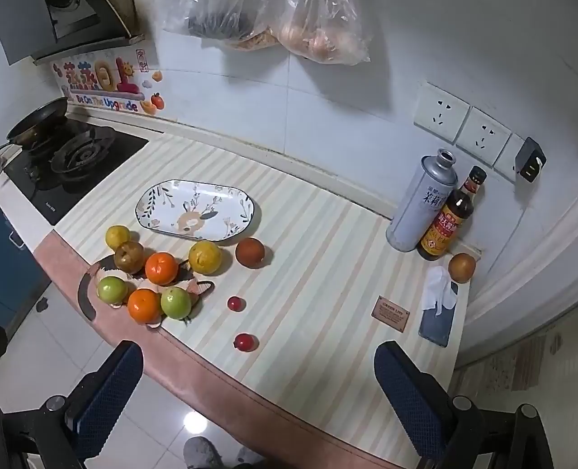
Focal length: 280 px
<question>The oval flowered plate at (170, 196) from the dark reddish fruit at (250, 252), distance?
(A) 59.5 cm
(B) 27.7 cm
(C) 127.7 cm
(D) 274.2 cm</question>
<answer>B</answer>
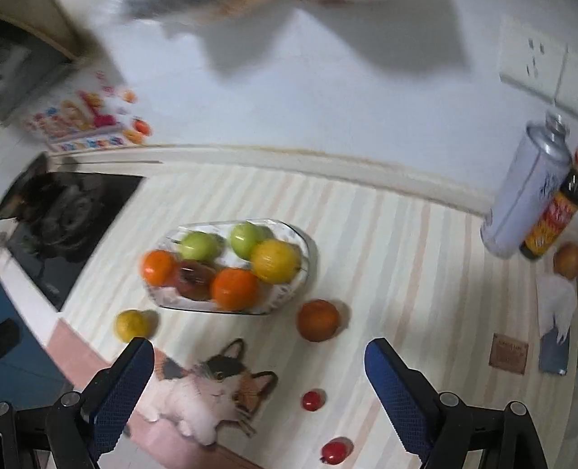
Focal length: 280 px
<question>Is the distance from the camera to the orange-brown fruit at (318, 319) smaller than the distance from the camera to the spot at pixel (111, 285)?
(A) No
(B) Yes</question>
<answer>B</answer>
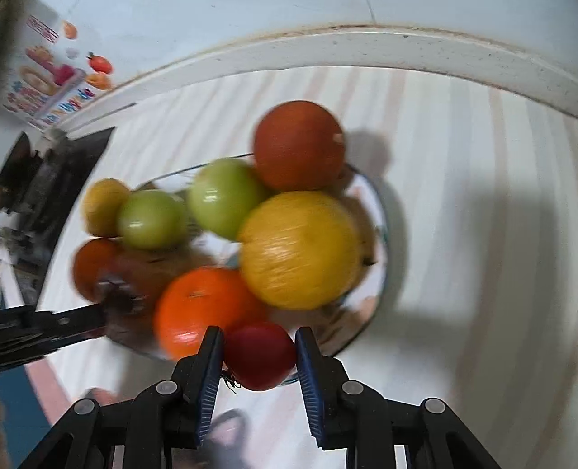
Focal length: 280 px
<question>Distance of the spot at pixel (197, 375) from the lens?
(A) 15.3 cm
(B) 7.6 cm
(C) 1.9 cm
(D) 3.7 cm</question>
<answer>B</answer>
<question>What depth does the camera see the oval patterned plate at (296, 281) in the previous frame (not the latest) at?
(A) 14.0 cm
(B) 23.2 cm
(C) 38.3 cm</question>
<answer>C</answer>
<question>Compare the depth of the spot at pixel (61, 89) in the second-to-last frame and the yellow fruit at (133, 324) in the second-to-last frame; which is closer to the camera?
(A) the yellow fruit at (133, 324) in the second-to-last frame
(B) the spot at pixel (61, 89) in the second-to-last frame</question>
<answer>A</answer>
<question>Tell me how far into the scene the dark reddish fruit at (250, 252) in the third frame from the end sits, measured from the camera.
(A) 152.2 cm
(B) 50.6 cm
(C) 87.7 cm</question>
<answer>B</answer>
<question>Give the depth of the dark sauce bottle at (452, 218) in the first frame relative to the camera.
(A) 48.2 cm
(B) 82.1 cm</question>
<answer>A</answer>
